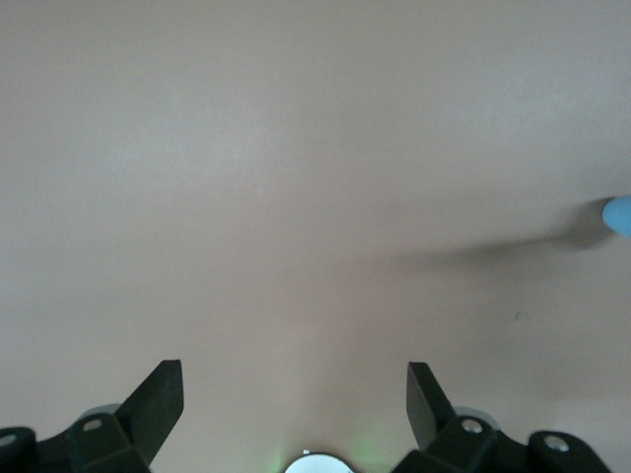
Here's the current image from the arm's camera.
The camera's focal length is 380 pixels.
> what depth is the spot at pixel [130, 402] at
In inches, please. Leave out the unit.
5.0
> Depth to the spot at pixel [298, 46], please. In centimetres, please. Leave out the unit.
59.0
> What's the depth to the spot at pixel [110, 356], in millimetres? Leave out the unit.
703
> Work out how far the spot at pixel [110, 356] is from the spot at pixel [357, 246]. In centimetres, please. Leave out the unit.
49.7
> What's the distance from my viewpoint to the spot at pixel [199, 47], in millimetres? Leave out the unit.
595
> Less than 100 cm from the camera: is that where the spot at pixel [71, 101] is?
yes
